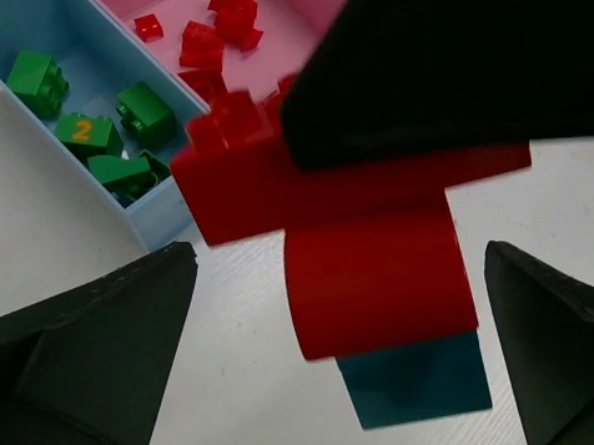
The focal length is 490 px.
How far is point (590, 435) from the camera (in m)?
0.08
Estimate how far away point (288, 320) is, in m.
0.32
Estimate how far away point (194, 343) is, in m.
0.30
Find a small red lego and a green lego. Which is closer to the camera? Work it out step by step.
Small red lego: at (233, 5), depth ~ 37.0 cm
Green lego: at (36, 80), depth ~ 30.7 cm
Comparison: 30.7 < 37.0
Closer: green lego
